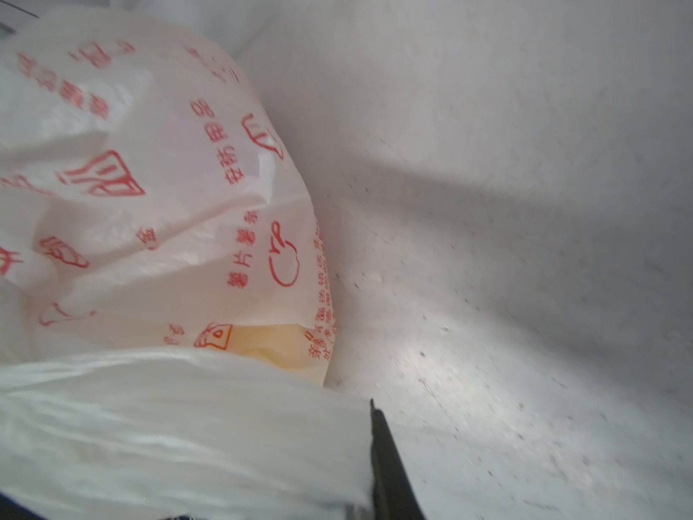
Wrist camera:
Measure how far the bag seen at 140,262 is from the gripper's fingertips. Around 98 mm to the bag seen at 140,262.
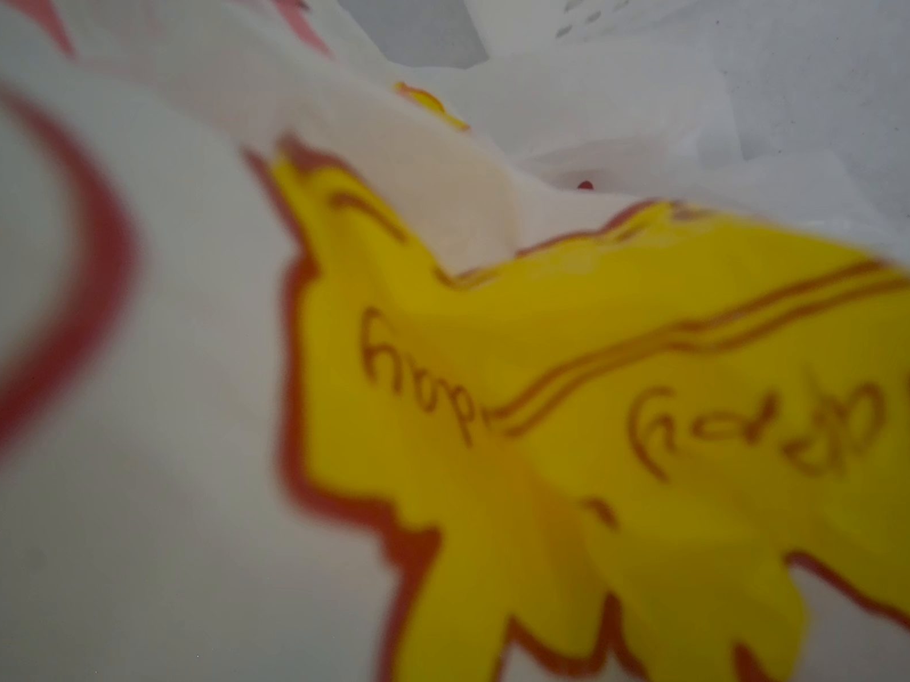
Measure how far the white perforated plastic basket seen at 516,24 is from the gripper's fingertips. Around 197 mm to the white perforated plastic basket seen at 516,24.
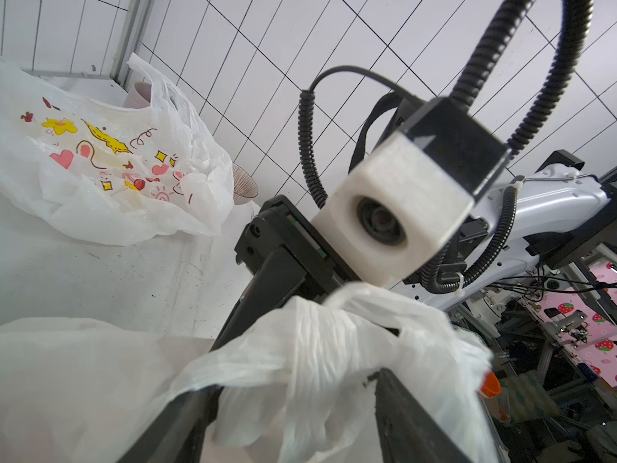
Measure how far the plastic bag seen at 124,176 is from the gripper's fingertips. Around 407 mm to the plastic bag seen at 124,176.
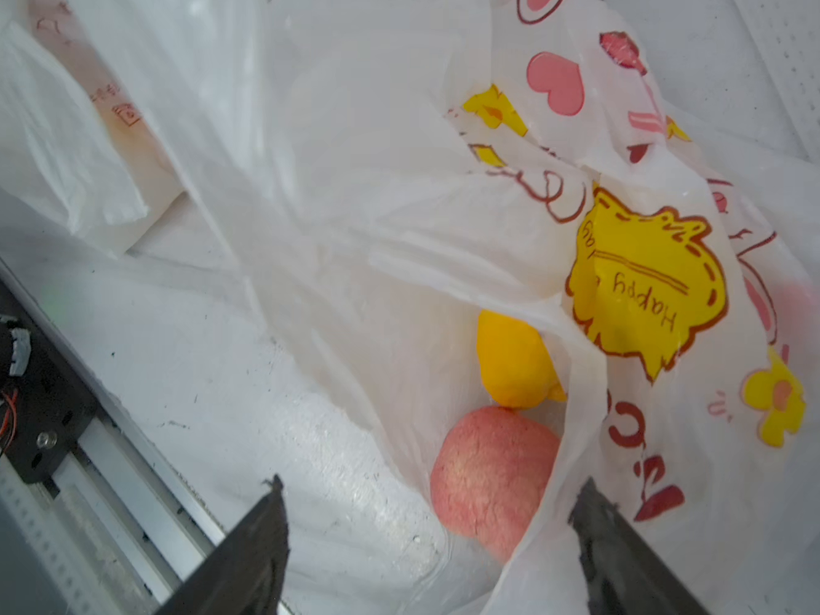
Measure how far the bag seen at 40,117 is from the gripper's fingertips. Around 305 mm to the bag seen at 40,117.
